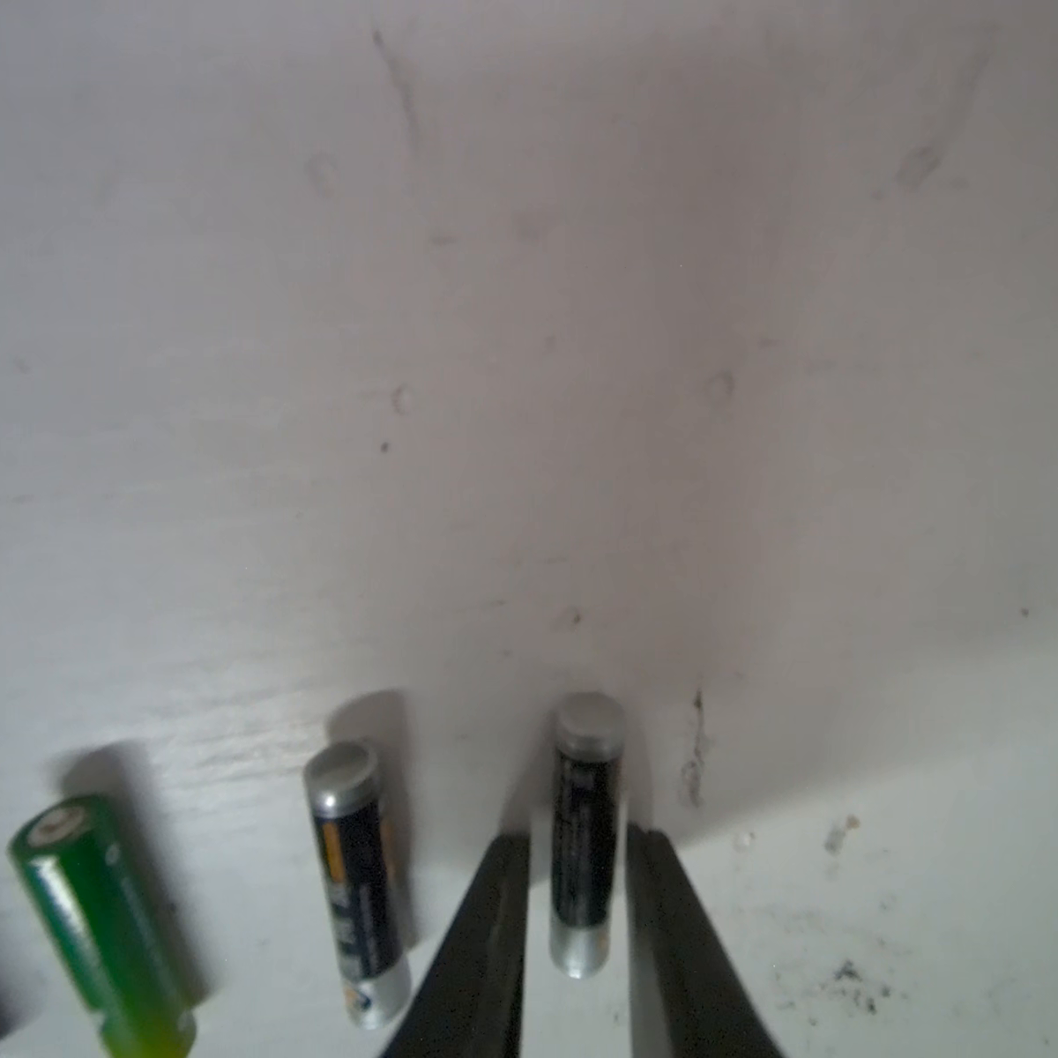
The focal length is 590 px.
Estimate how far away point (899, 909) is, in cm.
11.0
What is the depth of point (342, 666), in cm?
8.0
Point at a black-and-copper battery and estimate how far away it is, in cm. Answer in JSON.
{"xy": [344, 773], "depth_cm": 7.8}
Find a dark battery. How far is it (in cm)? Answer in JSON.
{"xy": [591, 718], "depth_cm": 8.3}
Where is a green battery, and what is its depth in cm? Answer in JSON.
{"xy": [68, 850], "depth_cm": 7.3}
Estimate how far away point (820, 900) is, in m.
0.106
